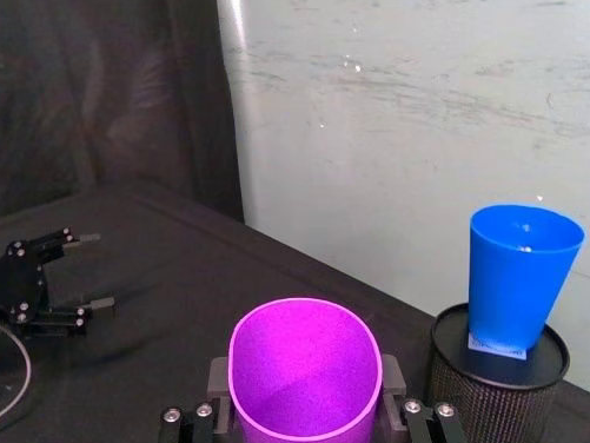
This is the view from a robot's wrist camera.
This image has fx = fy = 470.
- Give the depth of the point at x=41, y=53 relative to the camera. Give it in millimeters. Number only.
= 725
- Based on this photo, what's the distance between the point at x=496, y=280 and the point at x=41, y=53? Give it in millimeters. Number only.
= 755
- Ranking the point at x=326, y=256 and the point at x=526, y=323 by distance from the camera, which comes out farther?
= point at x=326, y=256
